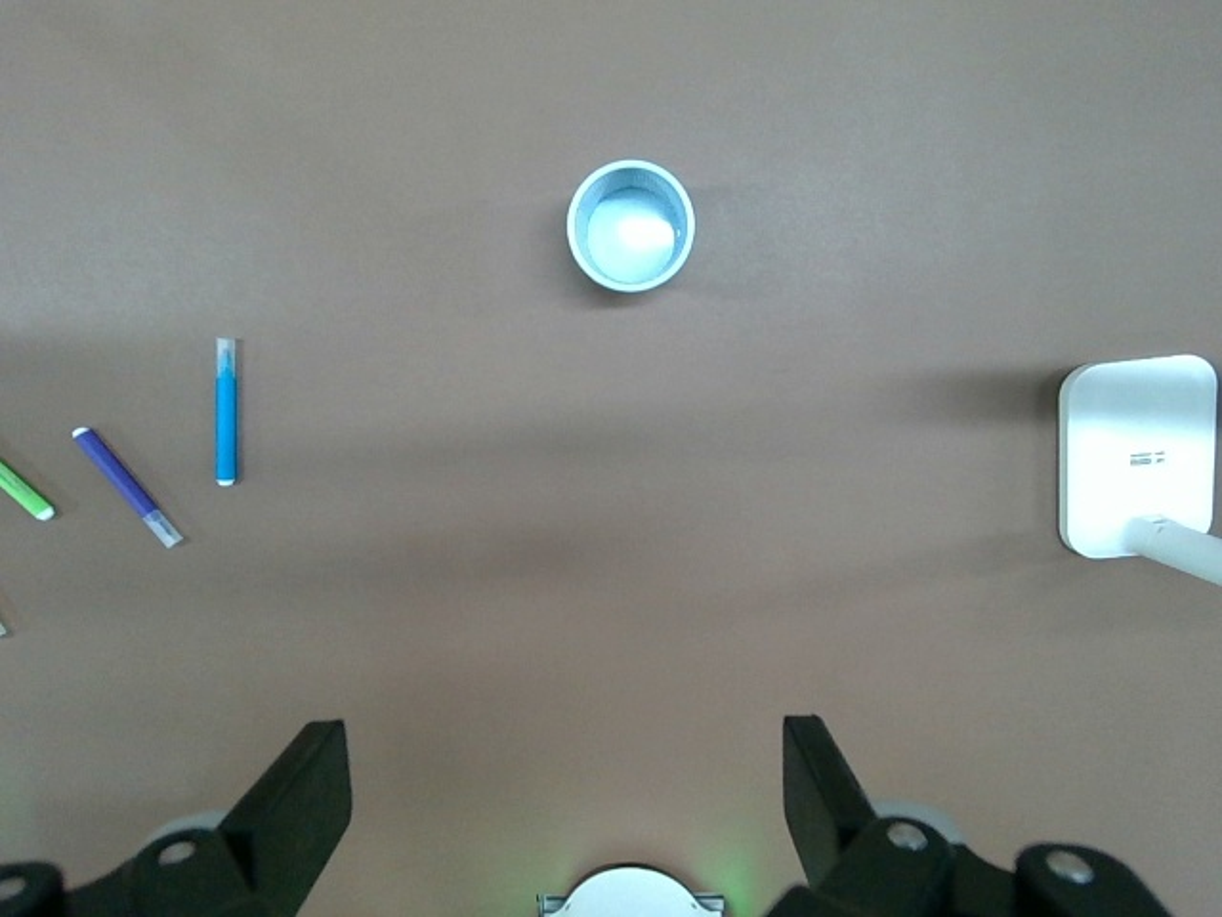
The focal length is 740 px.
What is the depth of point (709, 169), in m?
0.602
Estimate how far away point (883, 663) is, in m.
0.678
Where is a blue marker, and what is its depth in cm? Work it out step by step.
Pixel: (90, 444)
Edges: (78, 428), (177, 544)
Size in pixels = sqrt((177 - 78)**2 + (544 - 428)**2) = 153 px
Real size ~ 13.4 cm
Depth = focal length * real size / size in pixels = 740 * 13.4 / 153 = 64.8 cm
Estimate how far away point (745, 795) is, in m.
0.711
